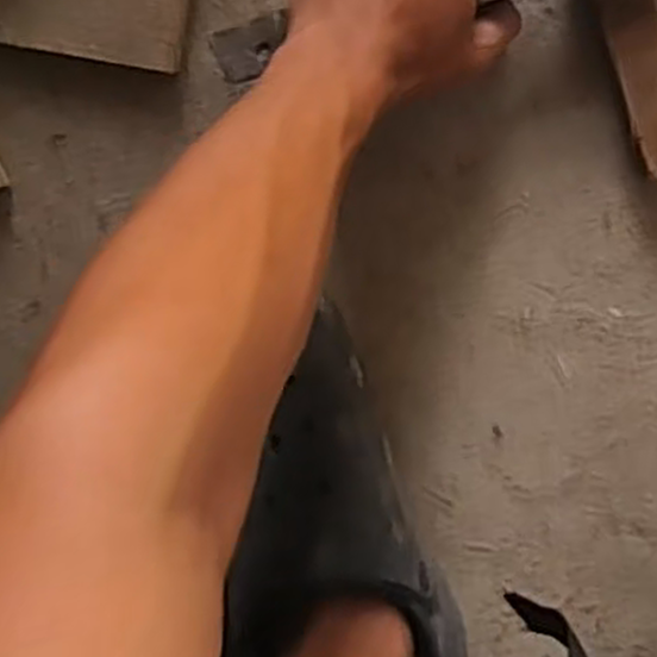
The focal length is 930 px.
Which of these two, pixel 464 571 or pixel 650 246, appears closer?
pixel 650 246

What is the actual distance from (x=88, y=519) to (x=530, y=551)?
15.77 inches

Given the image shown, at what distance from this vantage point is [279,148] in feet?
1.046

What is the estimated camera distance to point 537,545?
0.568 metres

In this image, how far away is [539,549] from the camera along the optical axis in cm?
56.9

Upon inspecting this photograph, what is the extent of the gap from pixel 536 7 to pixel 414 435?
25.2cm

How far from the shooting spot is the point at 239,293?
0.859ft

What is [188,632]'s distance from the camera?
8.59 inches

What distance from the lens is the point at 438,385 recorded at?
0.549m

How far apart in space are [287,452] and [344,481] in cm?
3.3

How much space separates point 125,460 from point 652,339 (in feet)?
1.253

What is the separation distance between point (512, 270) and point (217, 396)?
0.317 m

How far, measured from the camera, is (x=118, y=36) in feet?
1.617

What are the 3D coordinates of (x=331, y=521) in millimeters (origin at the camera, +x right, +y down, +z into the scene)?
(2, 93, 495)

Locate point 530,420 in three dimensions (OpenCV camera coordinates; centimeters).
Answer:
(11.6, 5.0, 54.9)

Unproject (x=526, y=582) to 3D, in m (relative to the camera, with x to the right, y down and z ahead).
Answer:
(0.115, 0.142, 0.574)

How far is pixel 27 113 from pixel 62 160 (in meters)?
0.032

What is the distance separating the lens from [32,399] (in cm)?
22.8

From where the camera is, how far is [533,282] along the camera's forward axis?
1.730 feet
